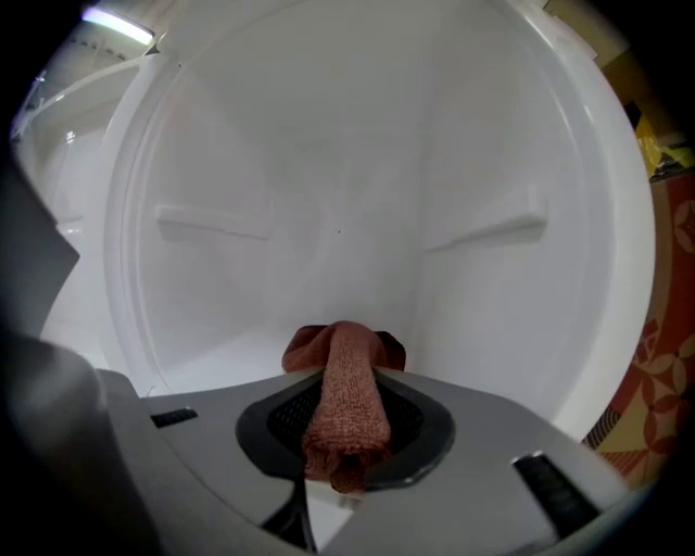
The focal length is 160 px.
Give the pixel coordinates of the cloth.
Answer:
[345,396]

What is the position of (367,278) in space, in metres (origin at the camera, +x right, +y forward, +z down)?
(0.022, 0.197, 0.001)

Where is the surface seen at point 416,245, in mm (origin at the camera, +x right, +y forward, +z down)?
(78, 180, -37)

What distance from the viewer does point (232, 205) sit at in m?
0.153

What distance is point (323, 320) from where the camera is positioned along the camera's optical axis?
217mm

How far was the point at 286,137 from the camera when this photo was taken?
0.530 feet

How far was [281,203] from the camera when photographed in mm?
195

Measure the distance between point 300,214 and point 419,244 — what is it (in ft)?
0.499

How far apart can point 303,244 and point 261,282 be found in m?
0.075

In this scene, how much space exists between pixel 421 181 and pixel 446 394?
0.656 feet

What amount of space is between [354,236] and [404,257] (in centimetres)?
6.4

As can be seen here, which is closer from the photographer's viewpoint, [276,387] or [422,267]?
[276,387]

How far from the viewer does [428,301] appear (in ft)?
0.615

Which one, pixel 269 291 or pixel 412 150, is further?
pixel 269 291

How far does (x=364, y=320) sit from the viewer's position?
20.5 centimetres

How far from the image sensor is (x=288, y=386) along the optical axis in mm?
72

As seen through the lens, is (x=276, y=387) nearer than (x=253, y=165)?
Yes

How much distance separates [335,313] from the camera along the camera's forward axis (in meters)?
0.213
